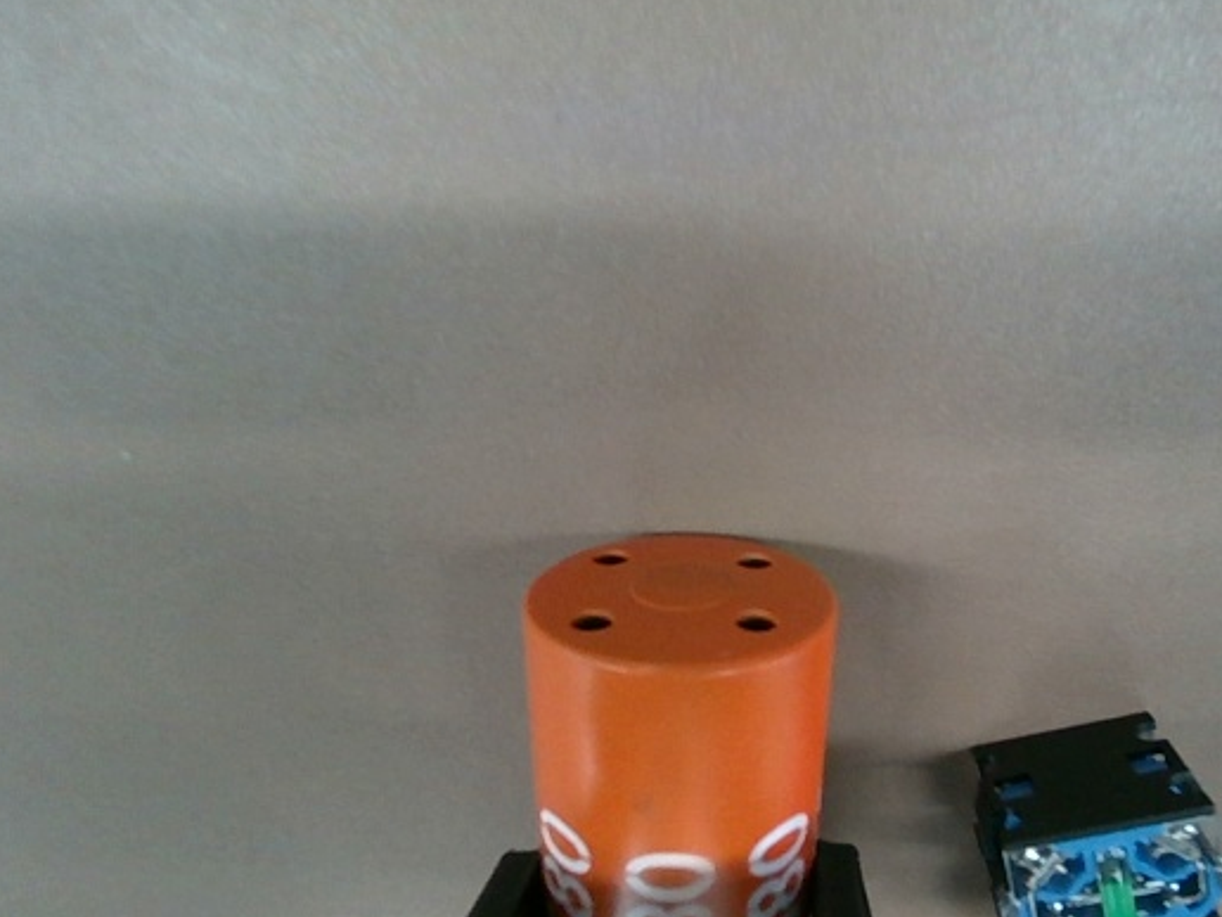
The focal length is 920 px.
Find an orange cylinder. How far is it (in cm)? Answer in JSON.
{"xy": [678, 652], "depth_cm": 11.9}
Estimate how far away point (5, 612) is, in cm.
16.3
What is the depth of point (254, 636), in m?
0.16
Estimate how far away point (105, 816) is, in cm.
18.0
